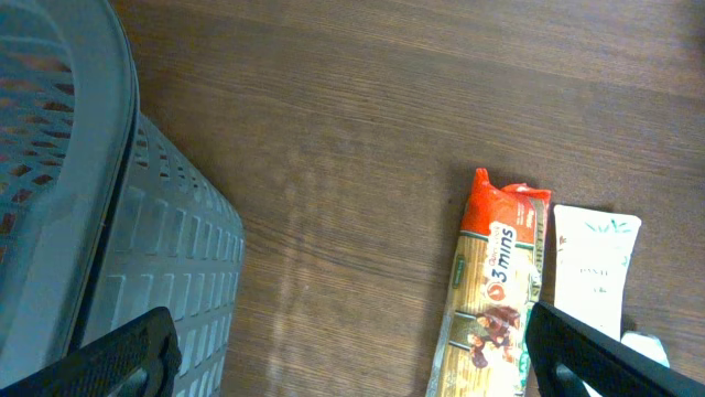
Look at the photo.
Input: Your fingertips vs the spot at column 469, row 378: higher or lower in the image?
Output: Higher
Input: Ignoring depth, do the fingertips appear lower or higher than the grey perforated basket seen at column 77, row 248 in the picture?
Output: Lower
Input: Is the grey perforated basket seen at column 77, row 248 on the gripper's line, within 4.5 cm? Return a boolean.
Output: False
